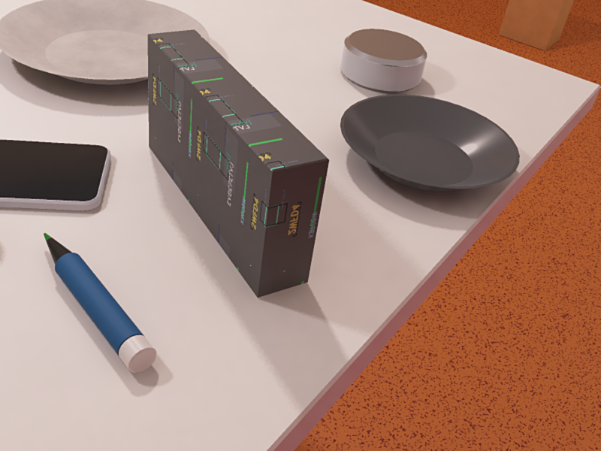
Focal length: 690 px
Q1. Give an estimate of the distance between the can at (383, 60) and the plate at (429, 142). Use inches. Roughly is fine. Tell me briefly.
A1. 4 inches

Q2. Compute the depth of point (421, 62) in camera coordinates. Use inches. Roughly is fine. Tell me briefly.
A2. 27 inches from the camera.

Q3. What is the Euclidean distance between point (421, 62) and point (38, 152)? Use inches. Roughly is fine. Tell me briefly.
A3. My estimate is 15 inches.

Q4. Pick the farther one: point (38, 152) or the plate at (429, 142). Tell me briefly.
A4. The plate at (429, 142) is the farther one.

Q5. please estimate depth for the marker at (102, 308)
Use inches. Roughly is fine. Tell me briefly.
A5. Somewhere near 15 inches.

